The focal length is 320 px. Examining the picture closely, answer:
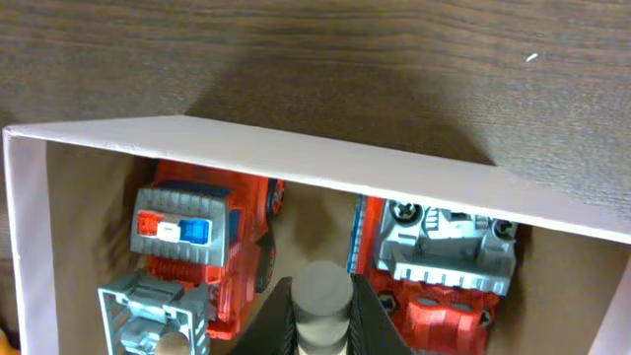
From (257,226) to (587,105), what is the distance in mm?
184

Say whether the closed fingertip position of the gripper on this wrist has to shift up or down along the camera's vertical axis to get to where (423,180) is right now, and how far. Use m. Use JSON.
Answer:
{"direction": "up", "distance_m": 0.033}

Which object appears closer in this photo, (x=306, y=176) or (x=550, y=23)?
(x=306, y=176)

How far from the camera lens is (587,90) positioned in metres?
0.165

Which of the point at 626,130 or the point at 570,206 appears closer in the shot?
the point at 570,206

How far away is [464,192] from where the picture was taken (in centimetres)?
10.4

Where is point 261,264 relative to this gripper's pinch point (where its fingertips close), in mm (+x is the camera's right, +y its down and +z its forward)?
(-28, 14, 81)

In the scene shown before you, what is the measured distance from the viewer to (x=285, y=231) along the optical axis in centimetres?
19.7

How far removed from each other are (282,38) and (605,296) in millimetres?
171

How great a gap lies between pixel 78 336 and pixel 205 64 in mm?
145

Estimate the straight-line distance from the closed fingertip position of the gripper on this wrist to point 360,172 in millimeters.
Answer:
42

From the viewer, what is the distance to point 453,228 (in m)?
0.127

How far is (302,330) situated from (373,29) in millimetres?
150

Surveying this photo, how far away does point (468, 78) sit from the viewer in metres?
0.169

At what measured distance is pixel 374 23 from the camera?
0.167 meters

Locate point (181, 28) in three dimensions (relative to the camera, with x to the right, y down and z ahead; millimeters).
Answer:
(-73, -83, 177)

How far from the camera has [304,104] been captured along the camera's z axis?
0.180 metres

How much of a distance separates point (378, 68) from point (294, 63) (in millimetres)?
46

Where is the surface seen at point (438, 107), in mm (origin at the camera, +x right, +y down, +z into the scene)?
(68, -37, 174)

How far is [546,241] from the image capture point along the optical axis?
0.410 ft

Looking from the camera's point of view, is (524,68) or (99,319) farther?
(524,68)

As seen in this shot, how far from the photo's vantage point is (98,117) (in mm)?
195

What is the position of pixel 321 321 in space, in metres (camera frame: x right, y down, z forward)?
(0.002, 0.036, 0.078)

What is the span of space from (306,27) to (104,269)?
15.4cm

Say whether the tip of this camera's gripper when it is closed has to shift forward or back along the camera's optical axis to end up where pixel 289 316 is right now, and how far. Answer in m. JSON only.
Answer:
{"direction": "back", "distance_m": 0.018}

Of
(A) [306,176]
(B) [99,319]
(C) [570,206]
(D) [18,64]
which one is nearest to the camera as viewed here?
(A) [306,176]

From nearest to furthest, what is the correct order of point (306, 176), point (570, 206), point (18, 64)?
point (306, 176) → point (570, 206) → point (18, 64)
